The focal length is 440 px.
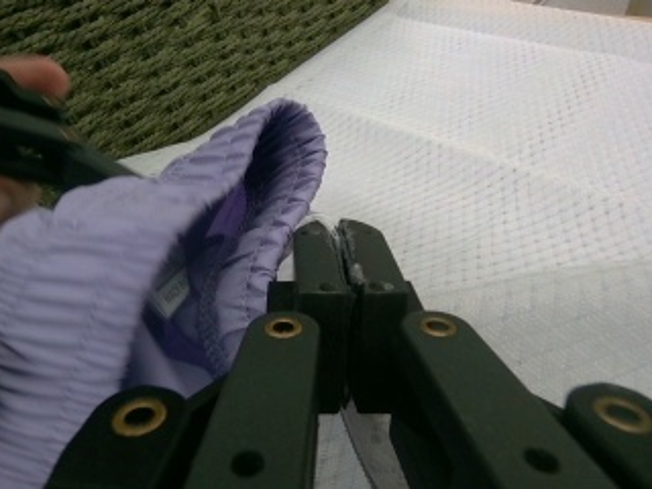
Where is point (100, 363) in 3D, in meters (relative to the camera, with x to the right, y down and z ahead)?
(-0.042, 0.022, 0.080)

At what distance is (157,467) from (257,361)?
0.020m

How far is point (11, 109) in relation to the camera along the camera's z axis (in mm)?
135

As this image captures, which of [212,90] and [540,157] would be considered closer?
[540,157]

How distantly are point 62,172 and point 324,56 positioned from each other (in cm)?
26.9

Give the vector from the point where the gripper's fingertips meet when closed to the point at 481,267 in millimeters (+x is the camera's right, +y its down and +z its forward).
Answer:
(65, 4, 88)

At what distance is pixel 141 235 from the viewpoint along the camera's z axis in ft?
0.274

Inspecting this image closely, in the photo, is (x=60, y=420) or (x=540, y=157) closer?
(x=60, y=420)

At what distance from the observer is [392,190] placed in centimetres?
24.2

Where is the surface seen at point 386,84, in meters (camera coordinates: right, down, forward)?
(0.042, -0.113, 0.315)

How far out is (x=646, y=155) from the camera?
23.5 cm

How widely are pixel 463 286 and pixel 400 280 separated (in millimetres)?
120

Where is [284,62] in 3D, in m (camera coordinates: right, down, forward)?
(-0.032, -0.140, 0.337)

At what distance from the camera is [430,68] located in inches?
12.69

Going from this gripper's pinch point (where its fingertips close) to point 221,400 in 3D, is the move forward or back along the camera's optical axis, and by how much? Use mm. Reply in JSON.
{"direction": "back", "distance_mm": 56}

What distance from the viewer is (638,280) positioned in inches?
7.31

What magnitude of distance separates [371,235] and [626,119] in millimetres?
230

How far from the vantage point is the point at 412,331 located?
0.073 m

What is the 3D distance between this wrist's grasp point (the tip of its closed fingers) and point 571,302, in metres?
0.119

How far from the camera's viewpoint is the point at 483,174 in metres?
0.242

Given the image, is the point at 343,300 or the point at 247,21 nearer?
the point at 343,300

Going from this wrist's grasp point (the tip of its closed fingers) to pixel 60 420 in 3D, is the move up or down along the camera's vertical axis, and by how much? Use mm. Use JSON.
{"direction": "down", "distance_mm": 31}

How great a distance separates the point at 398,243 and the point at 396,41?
214mm

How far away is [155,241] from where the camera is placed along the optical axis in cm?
8.4

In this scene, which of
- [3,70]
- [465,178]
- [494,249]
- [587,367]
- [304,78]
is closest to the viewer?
[3,70]

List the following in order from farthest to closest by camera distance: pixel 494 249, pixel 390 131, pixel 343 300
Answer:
pixel 390 131 → pixel 494 249 → pixel 343 300
